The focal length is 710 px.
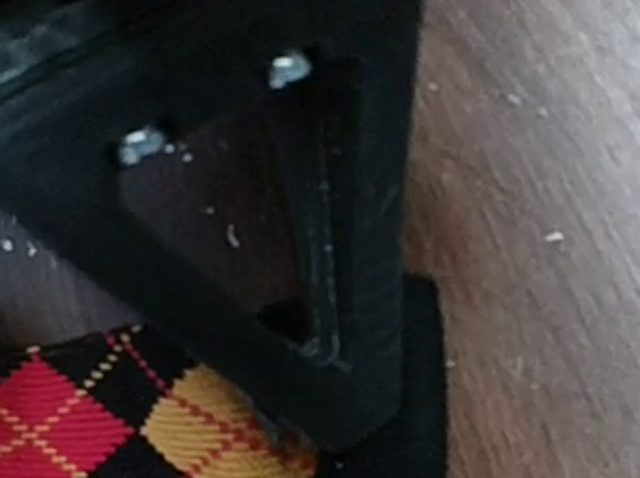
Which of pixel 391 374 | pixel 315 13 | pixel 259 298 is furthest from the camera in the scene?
pixel 259 298

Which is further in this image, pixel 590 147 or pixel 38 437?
pixel 38 437

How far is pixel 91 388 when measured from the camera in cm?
15.3

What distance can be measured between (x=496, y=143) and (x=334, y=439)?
2.54 inches

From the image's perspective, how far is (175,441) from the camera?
0.142 m

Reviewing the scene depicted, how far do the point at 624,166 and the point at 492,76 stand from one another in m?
0.033

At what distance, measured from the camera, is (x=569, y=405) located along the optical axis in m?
0.119

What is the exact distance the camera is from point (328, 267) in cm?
11.2

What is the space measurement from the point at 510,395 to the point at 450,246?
0.101ft

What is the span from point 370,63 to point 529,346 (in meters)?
0.061

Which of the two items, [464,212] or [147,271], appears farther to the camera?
[464,212]

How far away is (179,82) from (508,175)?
2.90 inches

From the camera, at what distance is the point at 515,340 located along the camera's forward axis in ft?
0.410

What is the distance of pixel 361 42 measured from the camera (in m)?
0.093

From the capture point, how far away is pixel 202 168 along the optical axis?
15.9 cm

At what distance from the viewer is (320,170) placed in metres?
0.109

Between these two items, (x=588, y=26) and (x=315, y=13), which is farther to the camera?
(x=588, y=26)

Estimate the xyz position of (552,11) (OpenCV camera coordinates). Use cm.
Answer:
(4.7, -4.8, 13.6)

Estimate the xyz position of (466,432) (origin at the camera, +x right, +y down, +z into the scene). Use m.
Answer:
(0.027, 0.036, 0.124)

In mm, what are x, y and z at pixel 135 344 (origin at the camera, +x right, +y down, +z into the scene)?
(-41, 23, 151)

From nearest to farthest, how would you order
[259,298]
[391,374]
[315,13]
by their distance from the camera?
[315,13] → [391,374] → [259,298]

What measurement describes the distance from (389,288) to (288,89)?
0.035m

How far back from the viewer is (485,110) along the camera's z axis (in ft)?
0.449
